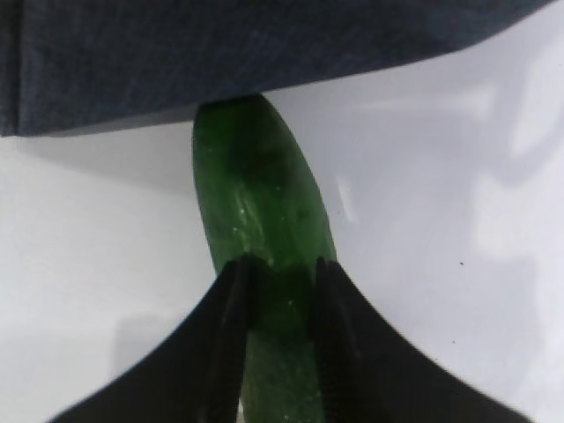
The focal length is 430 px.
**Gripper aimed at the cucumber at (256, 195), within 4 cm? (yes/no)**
yes

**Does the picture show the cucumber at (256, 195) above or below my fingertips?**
above

